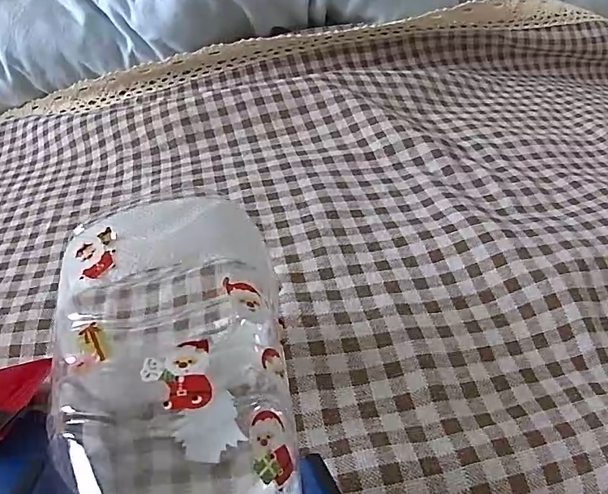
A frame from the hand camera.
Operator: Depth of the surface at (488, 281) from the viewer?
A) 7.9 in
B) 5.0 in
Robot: A)
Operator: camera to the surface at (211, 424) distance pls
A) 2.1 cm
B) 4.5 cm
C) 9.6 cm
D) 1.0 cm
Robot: C)
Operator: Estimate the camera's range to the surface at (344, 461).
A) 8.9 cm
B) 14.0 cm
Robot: B)
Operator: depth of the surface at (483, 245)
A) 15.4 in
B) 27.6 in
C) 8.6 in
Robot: C)
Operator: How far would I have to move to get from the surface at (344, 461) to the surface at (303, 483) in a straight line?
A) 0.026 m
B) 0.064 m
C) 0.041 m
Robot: C)
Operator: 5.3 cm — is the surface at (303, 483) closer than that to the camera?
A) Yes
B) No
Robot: B)
